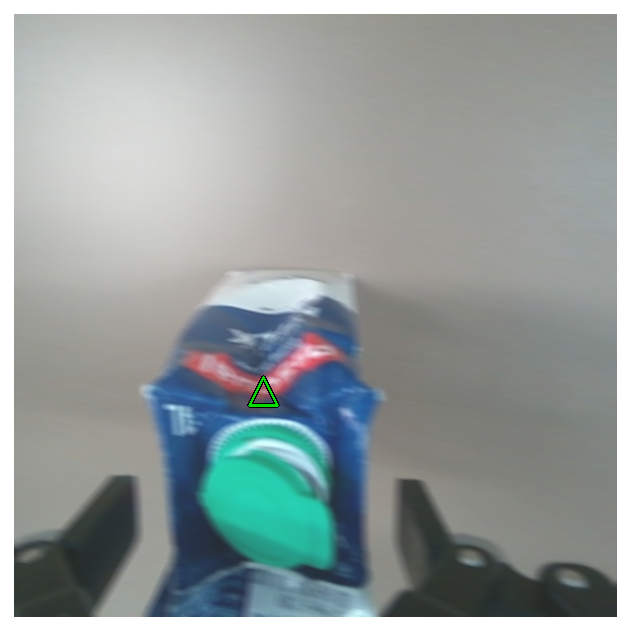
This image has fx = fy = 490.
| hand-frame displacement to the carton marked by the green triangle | Left: 0.1 centimeters, up: 4.2 centimeters, back: 2.5 centimeters |
